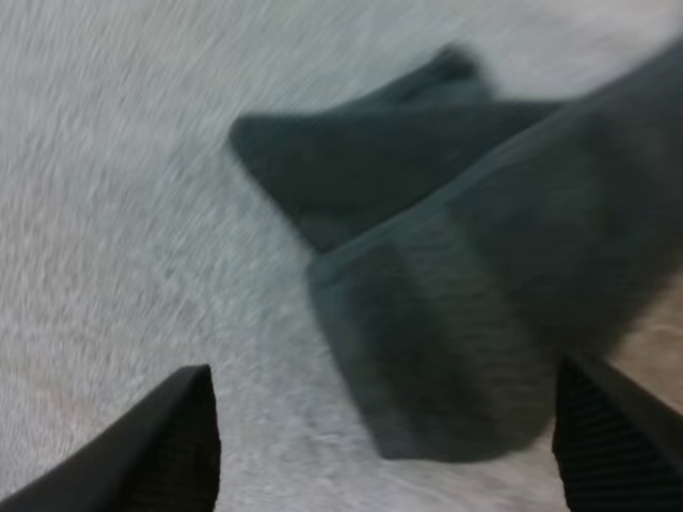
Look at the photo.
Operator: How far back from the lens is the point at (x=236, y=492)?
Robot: 0.283 meters
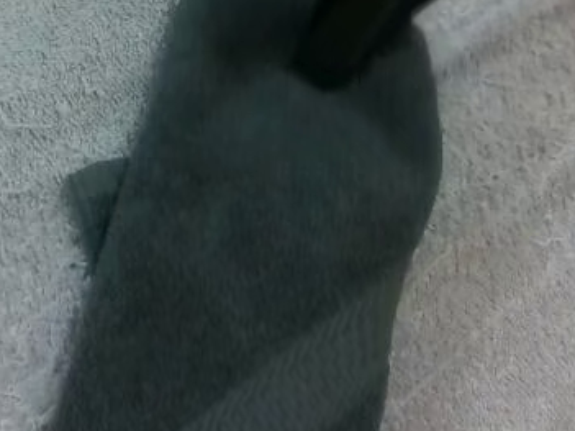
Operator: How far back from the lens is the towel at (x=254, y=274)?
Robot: 0.360 meters
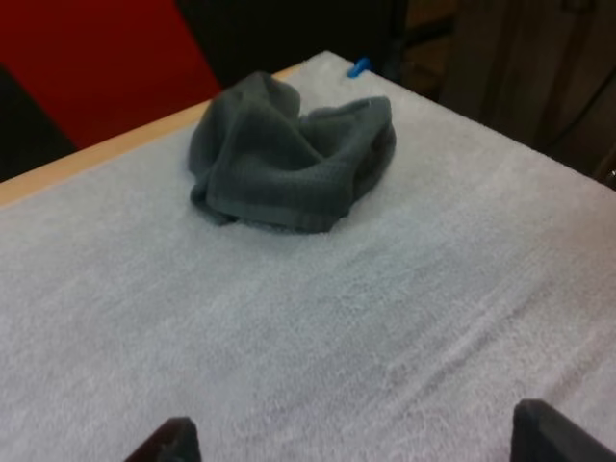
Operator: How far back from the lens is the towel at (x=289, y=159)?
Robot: 0.589 meters
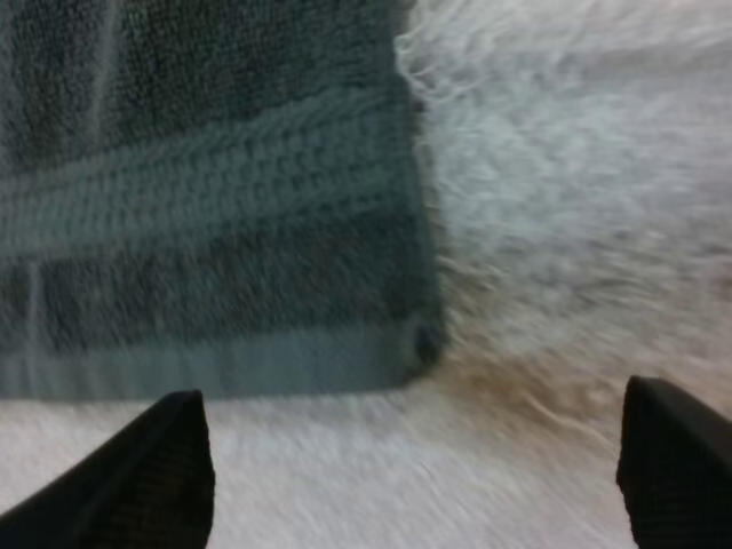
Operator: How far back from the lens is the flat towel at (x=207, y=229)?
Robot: 0.192 meters
